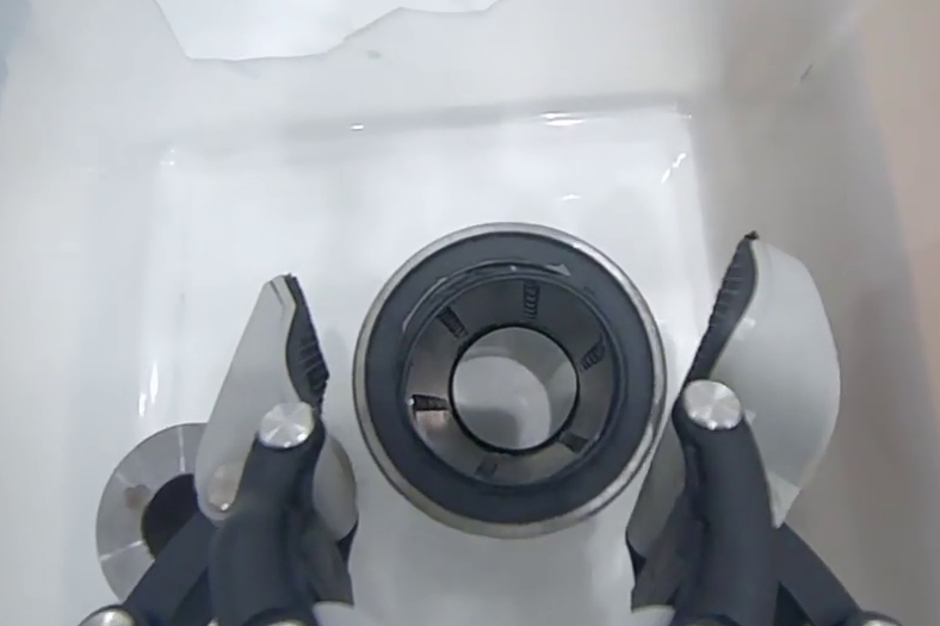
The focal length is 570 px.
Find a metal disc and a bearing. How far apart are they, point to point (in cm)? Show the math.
Metal disc: at (133, 504), depth ≈ 10.7 cm
Bearing: at (395, 395), depth ≈ 9.3 cm
Difference across the image ≈ 5.9 cm
Depth difference = 10.7 − 9.3 = 1.4 cm
Straight-line distance = √(difference across the image² + depth difference²) = √(5.9² + 1.4²) = 6.1 cm
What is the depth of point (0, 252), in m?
0.15
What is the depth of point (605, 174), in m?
0.18
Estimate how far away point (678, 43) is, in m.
0.15
